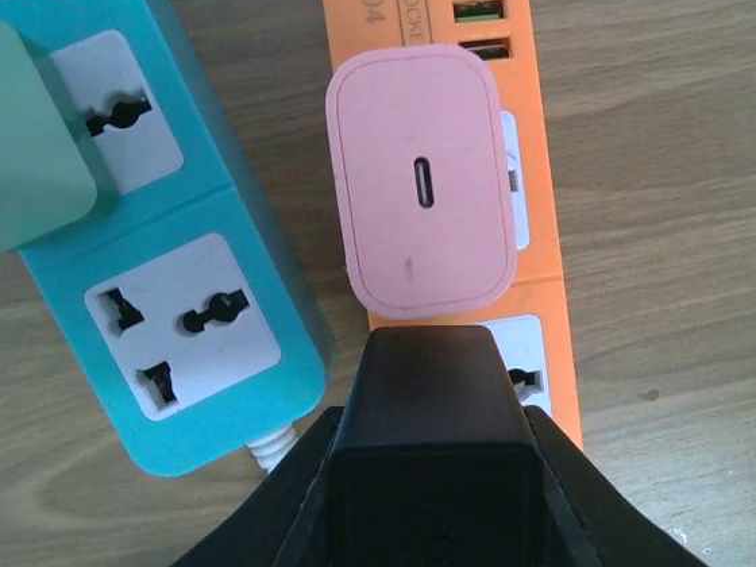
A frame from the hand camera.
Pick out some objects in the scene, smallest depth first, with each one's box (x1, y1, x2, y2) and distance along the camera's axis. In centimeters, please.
1. pink charger: [327, 45, 517, 320]; 8.3 cm
2. light green charger: [0, 22, 116, 251]; 9.3 cm

